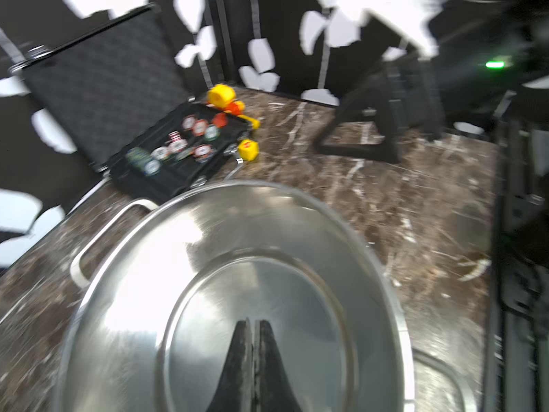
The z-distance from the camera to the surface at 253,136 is 0.554 m.
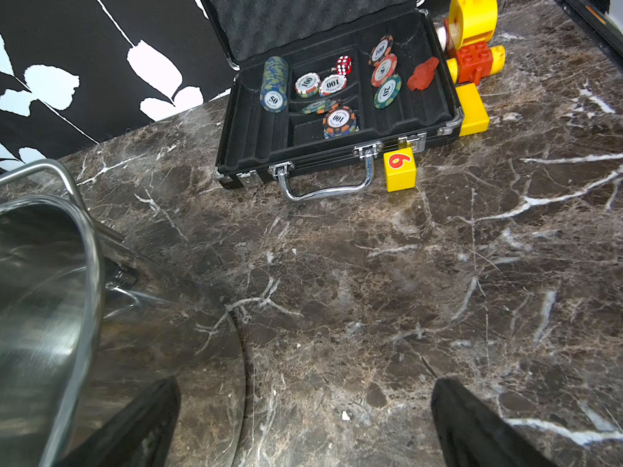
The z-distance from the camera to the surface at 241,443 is 0.220 m.
